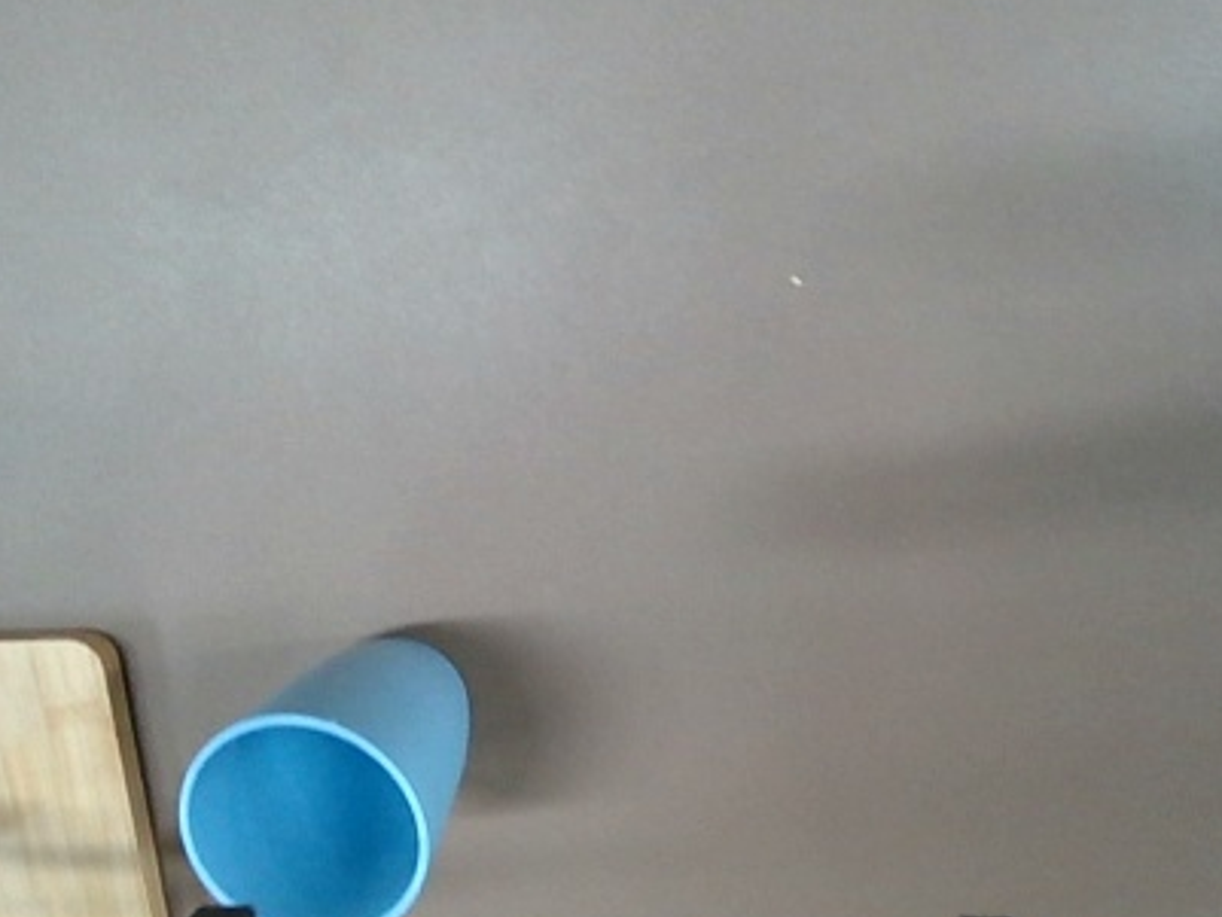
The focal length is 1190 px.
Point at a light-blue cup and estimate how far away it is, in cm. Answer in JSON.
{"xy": [318, 799], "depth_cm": 42.4}
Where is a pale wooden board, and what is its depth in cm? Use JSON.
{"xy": [7, 720], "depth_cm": 46.3}
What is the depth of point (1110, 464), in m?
0.419
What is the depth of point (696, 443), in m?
0.427
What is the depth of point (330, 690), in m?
0.383
